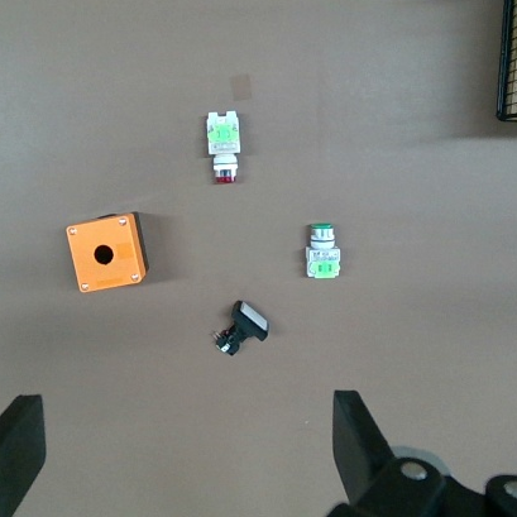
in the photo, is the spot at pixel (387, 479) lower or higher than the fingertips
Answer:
Lower
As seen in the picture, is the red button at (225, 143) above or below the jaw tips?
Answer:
Above
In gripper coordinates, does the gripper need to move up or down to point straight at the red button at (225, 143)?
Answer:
up
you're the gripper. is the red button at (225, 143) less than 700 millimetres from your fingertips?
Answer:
Yes
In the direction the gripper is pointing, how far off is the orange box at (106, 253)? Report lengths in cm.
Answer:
39.1
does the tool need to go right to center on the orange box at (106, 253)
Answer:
No
